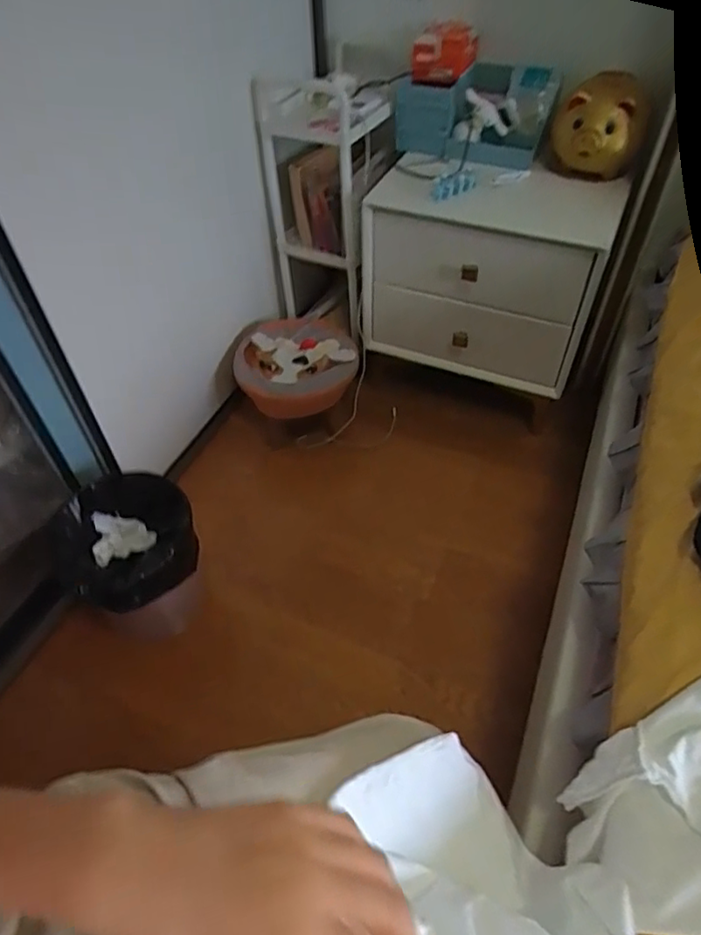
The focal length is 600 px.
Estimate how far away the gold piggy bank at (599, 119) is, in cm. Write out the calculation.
Endpoints: (605, 71), (605, 181)
True size ≈ 20.1 cm
Size in the image = 181 - 71 = 110 px
Depth = focal length × true size / size in the image = 600 × 20.1 / 110 = 109.6 cm
